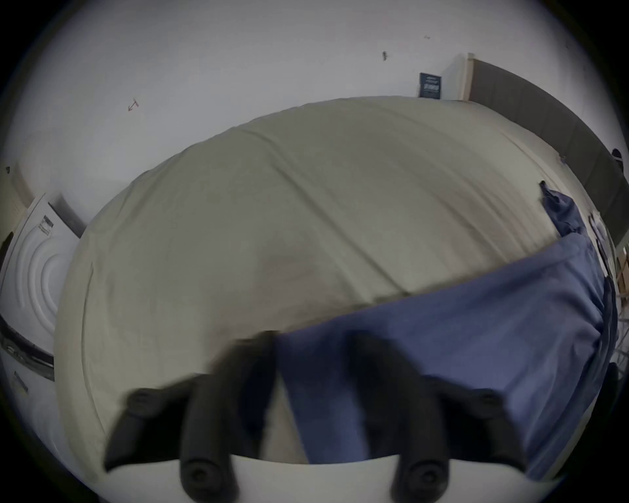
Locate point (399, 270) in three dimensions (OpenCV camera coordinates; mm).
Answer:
(65, 15, 135)

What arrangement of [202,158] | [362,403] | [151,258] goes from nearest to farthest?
[362,403]
[151,258]
[202,158]

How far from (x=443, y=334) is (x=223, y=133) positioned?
633mm

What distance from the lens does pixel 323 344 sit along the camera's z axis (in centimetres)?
10.5

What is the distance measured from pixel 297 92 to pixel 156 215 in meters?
0.628

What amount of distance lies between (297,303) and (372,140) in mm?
275

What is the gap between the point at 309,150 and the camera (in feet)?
0.847

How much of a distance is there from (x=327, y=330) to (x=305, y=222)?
10.1 cm

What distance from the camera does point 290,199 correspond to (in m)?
0.196

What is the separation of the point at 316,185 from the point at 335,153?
0.271 ft

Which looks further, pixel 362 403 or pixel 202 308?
pixel 202 308

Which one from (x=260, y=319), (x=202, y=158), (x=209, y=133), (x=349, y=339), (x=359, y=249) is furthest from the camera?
(x=209, y=133)

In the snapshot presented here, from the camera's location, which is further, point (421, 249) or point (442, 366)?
point (421, 249)

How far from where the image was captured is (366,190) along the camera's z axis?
0.189 m

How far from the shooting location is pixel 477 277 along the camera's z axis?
0.118 m

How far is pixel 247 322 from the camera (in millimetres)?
127

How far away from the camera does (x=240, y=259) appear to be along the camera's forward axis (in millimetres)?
160

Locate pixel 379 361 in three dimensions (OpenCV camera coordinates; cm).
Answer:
(2.8, 4.8, 7.0)

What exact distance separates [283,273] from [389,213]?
113 mm

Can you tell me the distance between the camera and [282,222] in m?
0.178

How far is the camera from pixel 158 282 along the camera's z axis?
0.158m

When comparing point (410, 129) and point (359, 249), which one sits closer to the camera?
point (359, 249)

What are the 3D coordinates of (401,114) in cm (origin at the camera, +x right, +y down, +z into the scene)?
(21.3, -34.0, 34.6)
